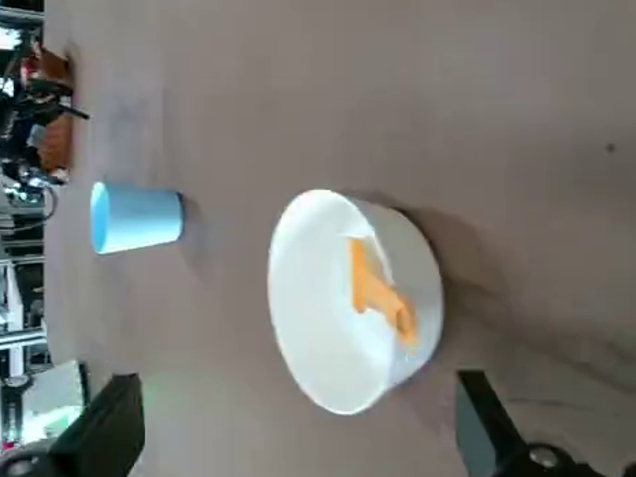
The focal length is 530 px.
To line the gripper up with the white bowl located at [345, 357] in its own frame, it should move 1.5 centimeters right and 6.1 centimeters down.
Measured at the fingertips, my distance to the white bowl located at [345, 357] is 16.1 centimeters.
